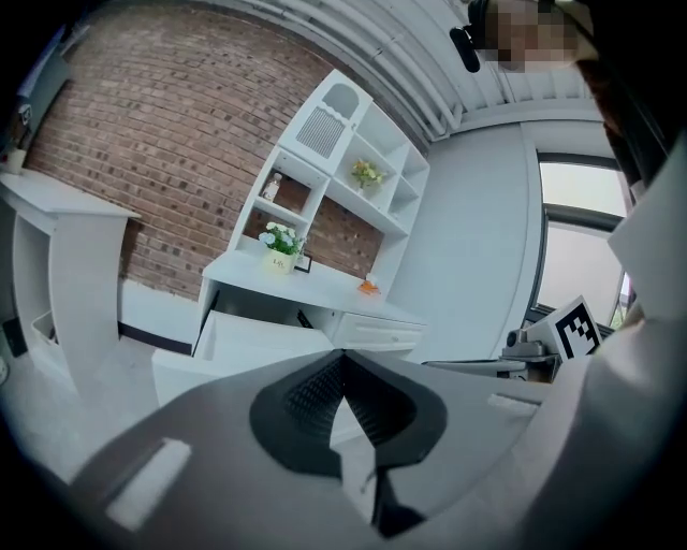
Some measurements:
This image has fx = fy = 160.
The z-distance from the camera to point (x=216, y=314) is 352 mm.
Between point (x=335, y=231) and point (x=424, y=144), the one that lies farther from the camera is point (x=424, y=144).
Between point (x=275, y=270) and point (x=384, y=307), the one more in the foreground is point (x=275, y=270).
Looking at point (x=302, y=283) and point (x=322, y=242), the one further back is point (x=322, y=242).
